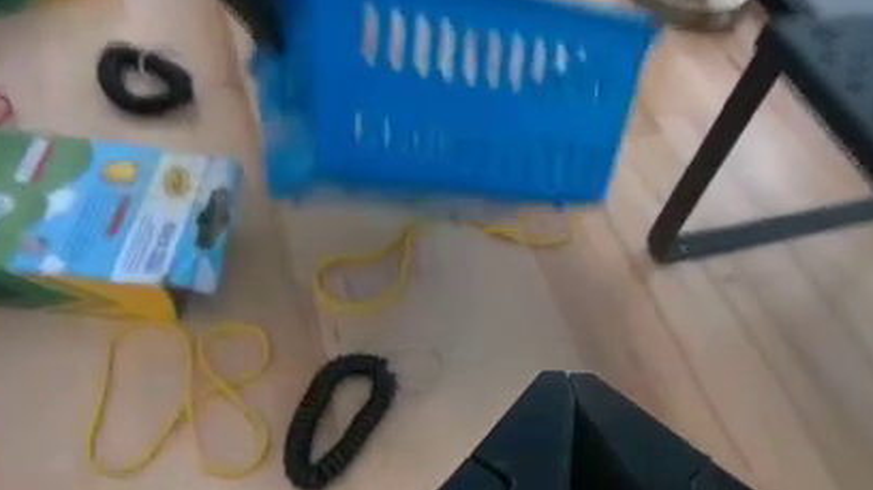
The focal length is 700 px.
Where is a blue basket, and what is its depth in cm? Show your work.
Location: (448, 86)
Edge pixels: (256, 59), (619, 138)
Apparent size = sqrt((619 - 256)**2 + (138 - 59)**2) = 371 px
Real size ~ 12.3 cm
Distance from the camera = focal length * real size / apparent size = 700 * 12.3 / 371 = 23.2 cm
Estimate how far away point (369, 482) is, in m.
0.264
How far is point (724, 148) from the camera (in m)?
0.291
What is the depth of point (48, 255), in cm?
26.4
